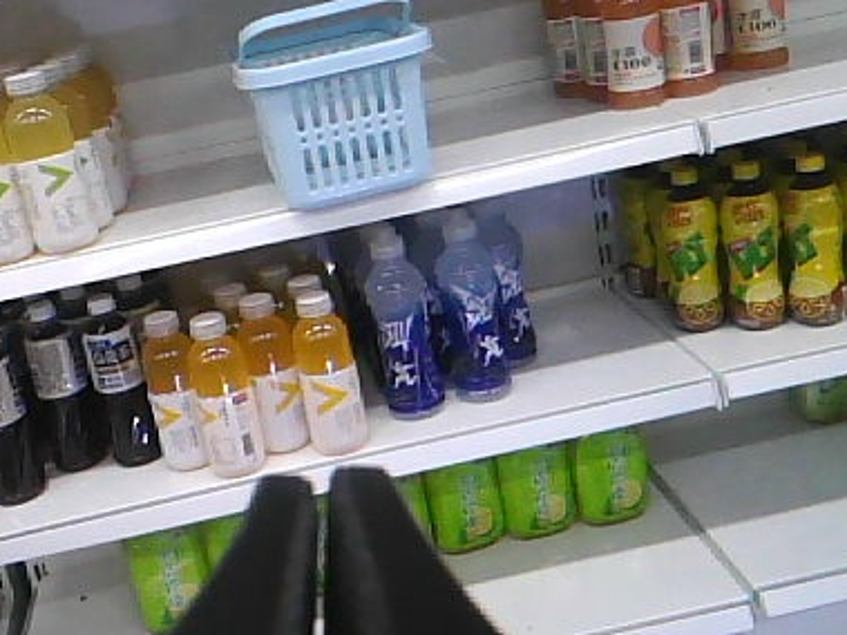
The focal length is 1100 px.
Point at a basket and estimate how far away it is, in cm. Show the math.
Location: (329, 70)
Endpoints: (318, 4), (366, 195)
Size in the image = sqrt((366 - 318)^2 + (195 - 4)^2) = 197 px
Real size: about 19.4 cm
Depth = focal length * real size / size in the image = 1100 * 19.4 / 197 = 108.3 cm
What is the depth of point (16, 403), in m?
1.277
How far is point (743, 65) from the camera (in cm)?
136.9
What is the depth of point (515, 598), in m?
1.370
